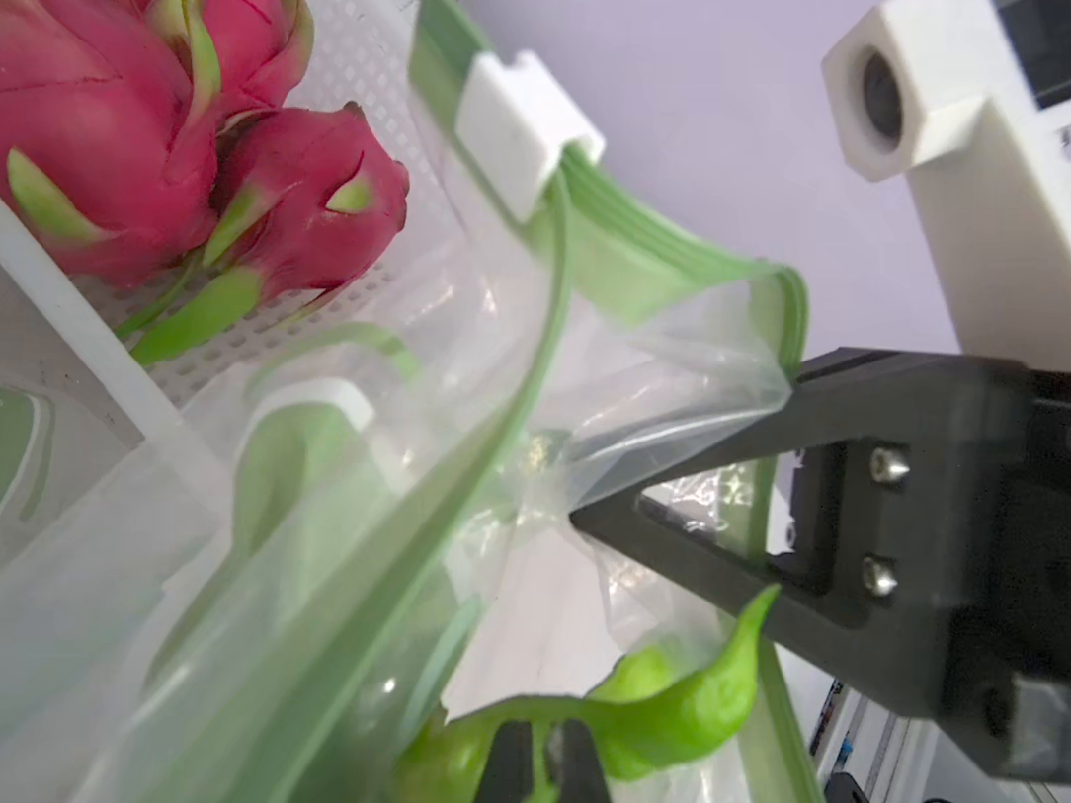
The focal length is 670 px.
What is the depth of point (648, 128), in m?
0.629
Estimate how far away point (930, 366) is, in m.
0.128
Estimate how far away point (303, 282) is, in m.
0.356
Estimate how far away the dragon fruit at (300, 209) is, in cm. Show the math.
True span ≈ 14.2 cm
Endpoints: (196, 346), (366, 123)
Apparent span = sqrt((366 - 196)^2 + (346 - 123)^2) = 280 px
Distance from the camera = focal length * true span / apparent span = 670 * 14.2 / 280 = 34.0 cm
